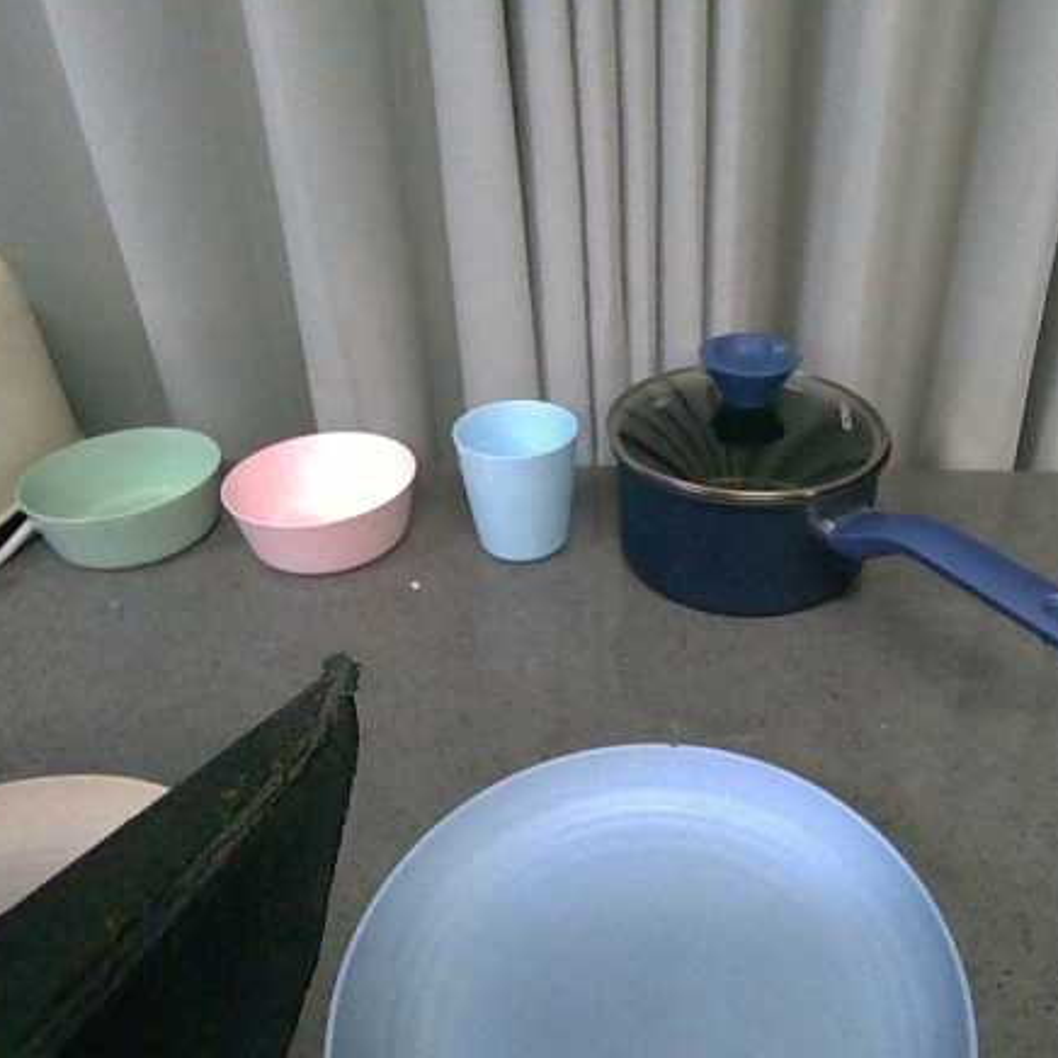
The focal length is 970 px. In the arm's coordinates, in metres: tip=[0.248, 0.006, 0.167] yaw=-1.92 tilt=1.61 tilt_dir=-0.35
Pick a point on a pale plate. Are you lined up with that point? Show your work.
Pale plate: at (636, 901)
Going straight down, the gripper lands: below the picture
Gap right in the picture ~ -0.029 m
Gap up in the picture ~ 0.193 m
Picture right, in the arm's axes = (cos(yaw), sin(yaw)) = (cos(-1.92), sin(-1.92)) = (-0.342, -0.940)
Picture up, in the arm's axes = (-sin(yaw), cos(yaw)) = (0.940, -0.342)
Move = gap right * picture right + gap up * picture up = -0.029 * (-0.342, -0.940) + 0.193 * (0.940, -0.342) = (0.191, -0.039) m
Target = tip + move = (0.248, 0.006) + (0.191, -0.039) = (0.439, -0.033) m
Distance to move = sqrt(0.191**2 + (-0.039)**2) = 0.195 m
Lined up (within 0.02 m)? 0.195 >= 0.02, so no
